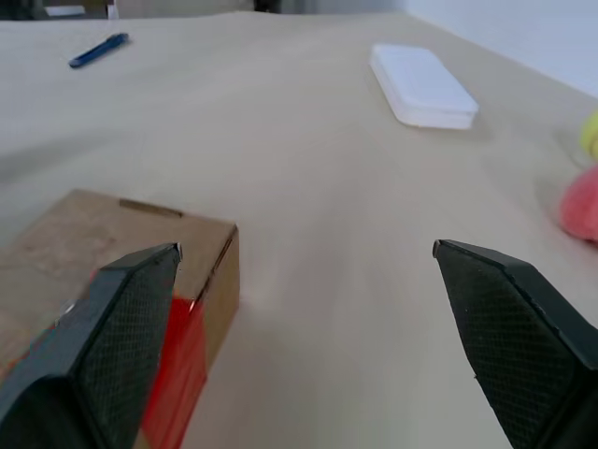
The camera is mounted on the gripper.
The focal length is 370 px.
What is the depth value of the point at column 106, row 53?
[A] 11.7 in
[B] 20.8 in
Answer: B
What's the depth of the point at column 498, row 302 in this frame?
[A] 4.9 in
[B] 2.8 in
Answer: B
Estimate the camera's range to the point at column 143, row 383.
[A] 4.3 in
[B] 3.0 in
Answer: B
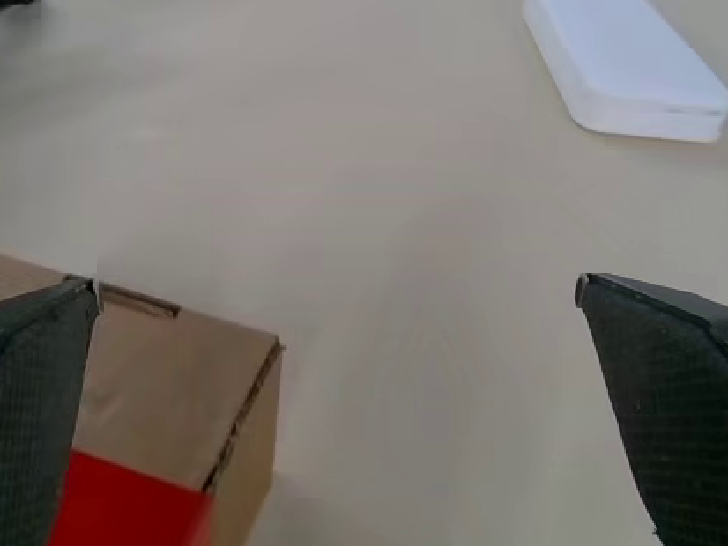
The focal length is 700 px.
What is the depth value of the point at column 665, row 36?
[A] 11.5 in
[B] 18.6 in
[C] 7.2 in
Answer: B
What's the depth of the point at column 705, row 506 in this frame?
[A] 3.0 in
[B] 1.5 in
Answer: A
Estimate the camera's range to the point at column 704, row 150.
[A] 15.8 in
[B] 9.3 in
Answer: A
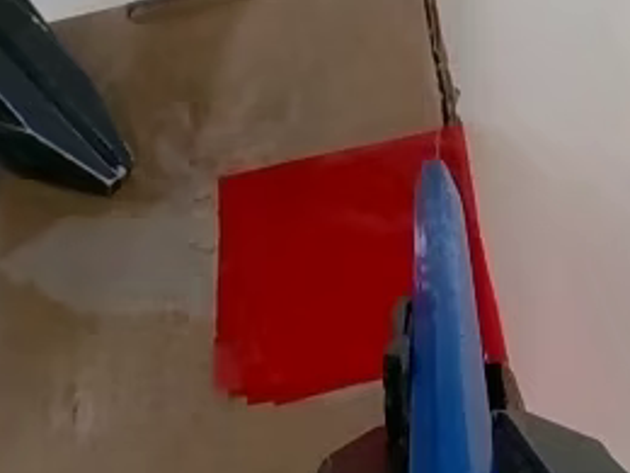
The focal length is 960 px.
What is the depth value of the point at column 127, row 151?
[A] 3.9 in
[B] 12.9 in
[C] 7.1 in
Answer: C
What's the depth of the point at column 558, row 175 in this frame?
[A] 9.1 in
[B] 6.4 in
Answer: A
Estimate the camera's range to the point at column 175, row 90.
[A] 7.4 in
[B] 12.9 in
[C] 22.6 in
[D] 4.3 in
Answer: A
